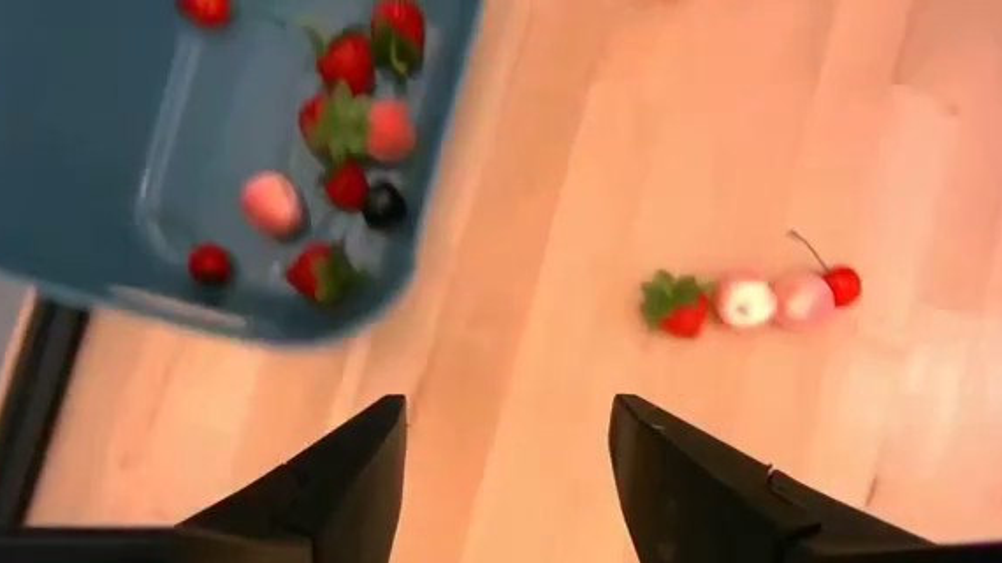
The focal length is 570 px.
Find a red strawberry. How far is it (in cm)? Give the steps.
Position in the image: (347, 185)
Edge pixels: (339, 165), (354, 210)
Span in pixels = √((354 - 339)² + (210 - 165)²) = 47 px
True span ≈ 2.6 cm
Distance = focal length × true span / span in pixels = 570 × 2.6 / 47 = 31.5 cm
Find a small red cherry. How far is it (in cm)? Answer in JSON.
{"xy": [839, 275], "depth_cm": 33.4}
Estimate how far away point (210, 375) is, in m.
0.322
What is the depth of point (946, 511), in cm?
35.1
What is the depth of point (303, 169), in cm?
32.8
